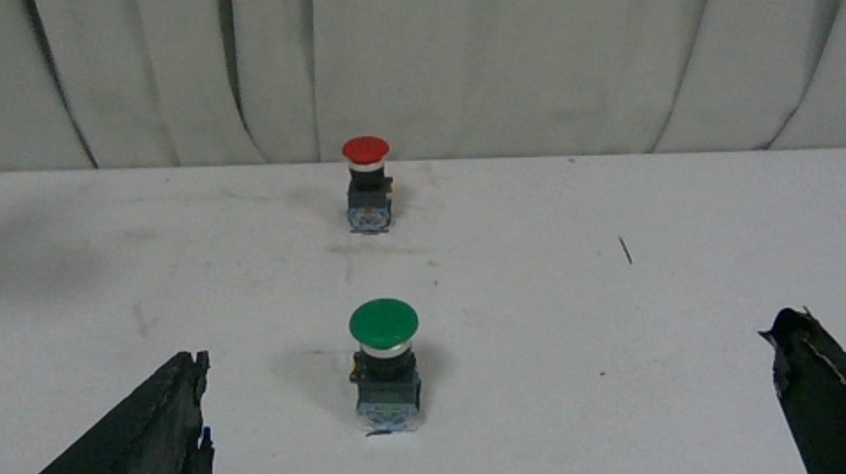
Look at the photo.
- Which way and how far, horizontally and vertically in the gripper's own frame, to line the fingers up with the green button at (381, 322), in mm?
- 21 millimeters left, 182 millimeters down.
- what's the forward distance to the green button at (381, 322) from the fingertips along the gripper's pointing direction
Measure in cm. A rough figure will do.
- About 22 centimeters.
